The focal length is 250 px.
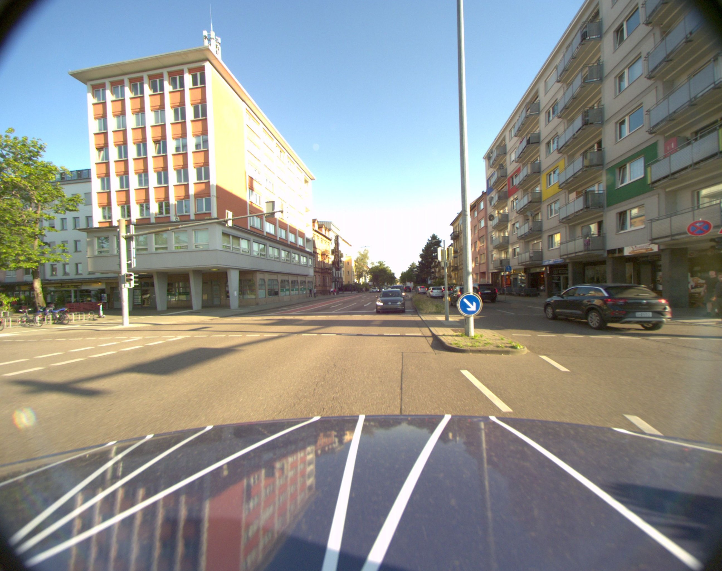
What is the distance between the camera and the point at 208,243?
22.2m

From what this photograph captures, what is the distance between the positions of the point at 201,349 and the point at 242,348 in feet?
4.25

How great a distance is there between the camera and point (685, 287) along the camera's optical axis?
12895mm

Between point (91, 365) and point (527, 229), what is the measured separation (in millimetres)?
30383

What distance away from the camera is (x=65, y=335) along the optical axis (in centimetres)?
1286

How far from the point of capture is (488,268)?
129 ft

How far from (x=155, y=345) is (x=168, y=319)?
12069mm

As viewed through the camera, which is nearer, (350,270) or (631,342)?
(631,342)

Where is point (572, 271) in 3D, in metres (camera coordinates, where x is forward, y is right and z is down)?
(20.36, 16.88, -1.32)

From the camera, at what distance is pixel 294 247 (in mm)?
37592

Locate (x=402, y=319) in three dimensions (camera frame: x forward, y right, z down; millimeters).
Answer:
(13220, 2115, 1625)

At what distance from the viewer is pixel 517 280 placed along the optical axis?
31.1 metres

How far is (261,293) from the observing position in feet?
97.7

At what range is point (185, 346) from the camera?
27.0ft

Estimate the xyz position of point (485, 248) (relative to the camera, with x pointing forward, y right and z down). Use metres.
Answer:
(40.16, 19.47, -6.24)

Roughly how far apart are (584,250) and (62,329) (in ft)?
110

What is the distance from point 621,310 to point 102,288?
48066mm

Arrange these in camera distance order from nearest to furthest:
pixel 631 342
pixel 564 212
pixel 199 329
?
1. pixel 631 342
2. pixel 199 329
3. pixel 564 212

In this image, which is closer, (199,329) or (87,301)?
(199,329)

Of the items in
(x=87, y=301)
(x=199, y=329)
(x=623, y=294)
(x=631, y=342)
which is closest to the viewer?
(x=631, y=342)

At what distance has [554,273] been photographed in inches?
939

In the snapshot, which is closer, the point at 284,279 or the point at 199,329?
the point at 199,329

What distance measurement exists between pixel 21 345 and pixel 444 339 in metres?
16.4
